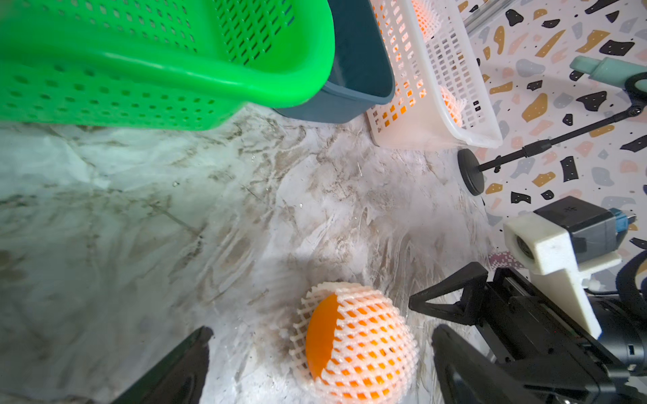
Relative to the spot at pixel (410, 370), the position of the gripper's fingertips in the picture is higher.
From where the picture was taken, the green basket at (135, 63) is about 3 in away.
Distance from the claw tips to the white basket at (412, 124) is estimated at 10 in.
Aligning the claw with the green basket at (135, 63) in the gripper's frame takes 2 in left and 4 in up.
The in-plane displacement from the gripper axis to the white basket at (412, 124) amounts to 4 in right and 2 in up.
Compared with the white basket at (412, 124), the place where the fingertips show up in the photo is lower.
